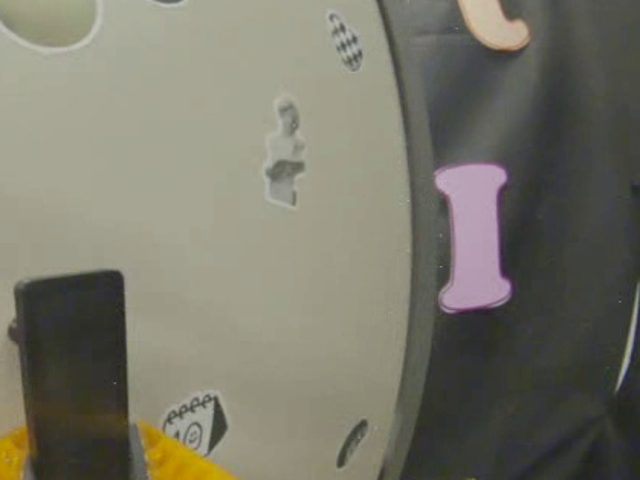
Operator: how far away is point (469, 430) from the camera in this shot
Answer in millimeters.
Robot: 965
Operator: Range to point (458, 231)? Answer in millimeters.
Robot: 907
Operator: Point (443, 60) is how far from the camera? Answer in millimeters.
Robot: 895
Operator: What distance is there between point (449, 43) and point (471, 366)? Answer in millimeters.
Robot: 700
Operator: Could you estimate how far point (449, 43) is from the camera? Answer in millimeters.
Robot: 893
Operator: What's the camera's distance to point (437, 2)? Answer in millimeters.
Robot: 887
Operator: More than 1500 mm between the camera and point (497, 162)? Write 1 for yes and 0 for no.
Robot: 0
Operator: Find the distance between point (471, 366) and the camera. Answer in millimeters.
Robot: 950
